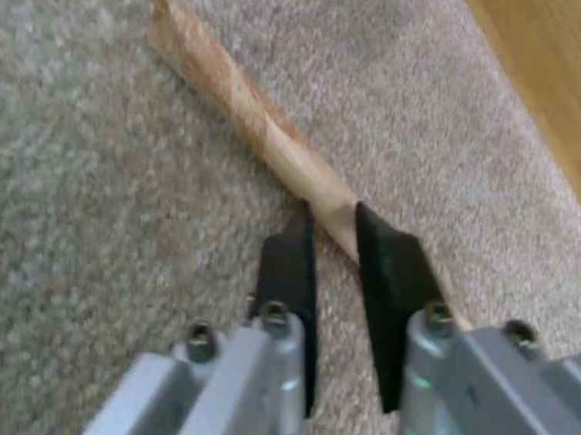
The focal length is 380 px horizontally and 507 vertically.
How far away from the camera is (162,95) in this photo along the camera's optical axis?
15.0cm

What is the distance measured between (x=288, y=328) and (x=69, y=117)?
98mm

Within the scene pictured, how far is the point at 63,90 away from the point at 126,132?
2.2cm

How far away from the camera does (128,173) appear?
13.5 cm

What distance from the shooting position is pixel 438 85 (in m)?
0.273

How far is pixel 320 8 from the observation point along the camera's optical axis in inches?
8.71

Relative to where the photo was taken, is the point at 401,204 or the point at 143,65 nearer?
the point at 143,65

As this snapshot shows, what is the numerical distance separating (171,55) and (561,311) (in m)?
0.303

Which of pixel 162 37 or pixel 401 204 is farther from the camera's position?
pixel 401 204

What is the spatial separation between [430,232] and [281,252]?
142mm

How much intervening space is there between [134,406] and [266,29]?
6.35 inches

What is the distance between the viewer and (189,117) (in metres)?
0.154

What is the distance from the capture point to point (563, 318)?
10.94 inches

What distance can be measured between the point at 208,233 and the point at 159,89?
1.87 inches

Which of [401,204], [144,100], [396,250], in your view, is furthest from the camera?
[401,204]

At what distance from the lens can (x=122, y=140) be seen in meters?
0.137

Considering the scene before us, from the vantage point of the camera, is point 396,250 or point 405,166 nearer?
point 396,250

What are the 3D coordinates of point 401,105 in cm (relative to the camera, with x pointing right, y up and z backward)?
(7.1, 5.4, -23.9)

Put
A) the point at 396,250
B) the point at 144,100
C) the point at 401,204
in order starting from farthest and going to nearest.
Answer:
the point at 401,204 → the point at 144,100 → the point at 396,250

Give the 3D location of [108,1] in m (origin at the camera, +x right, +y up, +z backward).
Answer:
(-0.071, 0.063, -0.150)

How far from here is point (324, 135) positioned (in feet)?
0.637

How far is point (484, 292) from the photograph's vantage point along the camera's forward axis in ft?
0.763

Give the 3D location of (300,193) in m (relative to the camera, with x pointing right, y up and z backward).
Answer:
(0.004, 0.007, -0.150)
